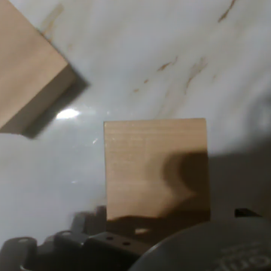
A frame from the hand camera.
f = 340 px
Q1. Tell me the distance from the camera to the blocks at 156,169. Report lengths in cm. Roughly is fine. Reply in plain English.
A1. It's 20 cm away.

Q2. Is the gap between the camera and the point at 108,61 smaller than 30 cm? (Y/N)
A2. Y

Q3. Under 43 cm from the camera, the point at 198,44? (Y/N)
A3. Y

Q4. Depth estimate for the point at 132,205, please. Report lengths in cm. Roughly is fine. Reply in plain English.
A4. I'd say 20 cm.

Q5. Quick one: depth of the point at 106,75, in cm? Roughly is fine. Reply in plain English.
A5. About 26 cm.

Q6. Distance to the point at 78,140 exceeds distance to the point at 179,145 by how much, in cm? Roughly is fine. Reply in plain English.
A6. 6 cm, approximately.

Q7. Report the depth value at the point at 16,93. Report lengths in cm. Roughly is fine. Reply in plain English.
A7. Its depth is about 19 cm.

